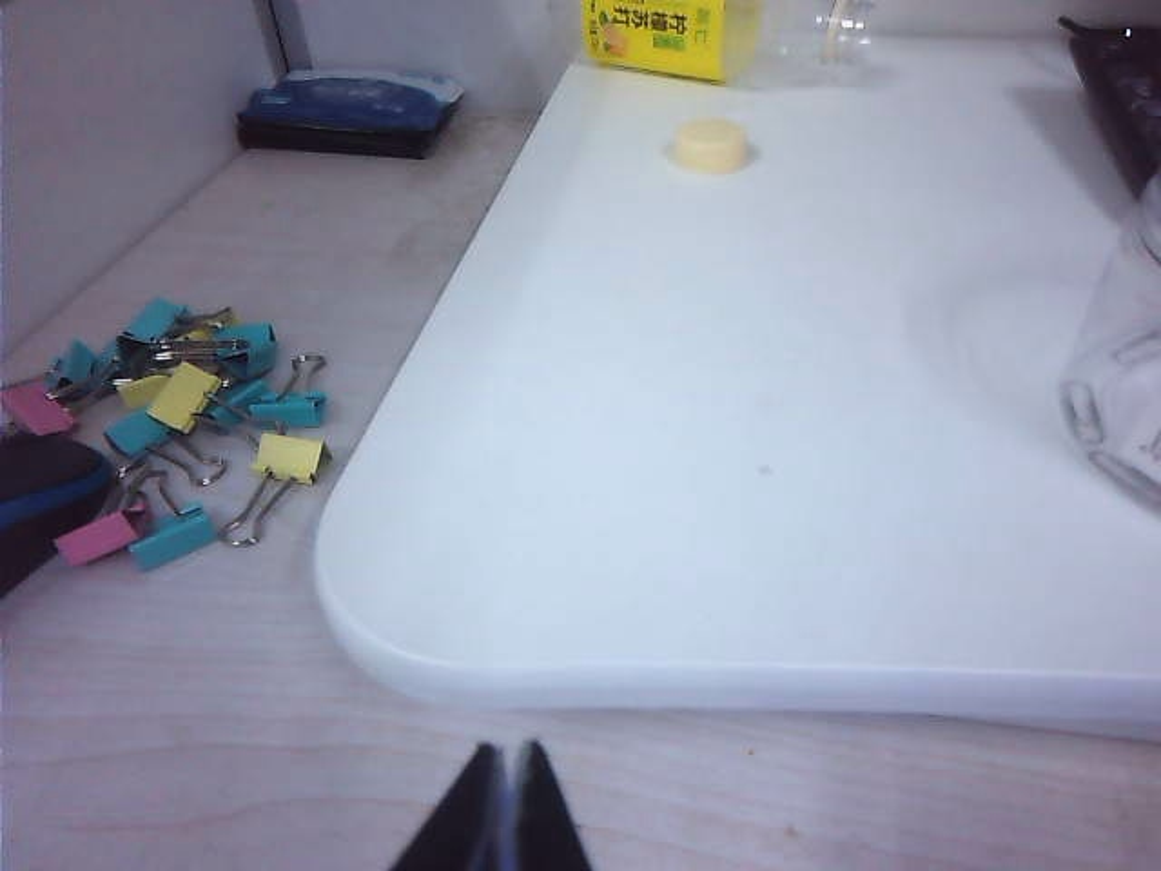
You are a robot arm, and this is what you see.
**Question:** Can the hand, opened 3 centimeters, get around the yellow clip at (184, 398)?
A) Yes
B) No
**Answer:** A

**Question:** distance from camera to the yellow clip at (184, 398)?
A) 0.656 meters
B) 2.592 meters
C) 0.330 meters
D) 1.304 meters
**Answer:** C

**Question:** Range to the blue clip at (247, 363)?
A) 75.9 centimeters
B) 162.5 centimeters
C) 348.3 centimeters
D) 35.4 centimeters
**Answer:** D

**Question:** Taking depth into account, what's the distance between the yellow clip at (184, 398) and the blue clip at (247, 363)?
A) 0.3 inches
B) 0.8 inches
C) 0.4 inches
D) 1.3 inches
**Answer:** D

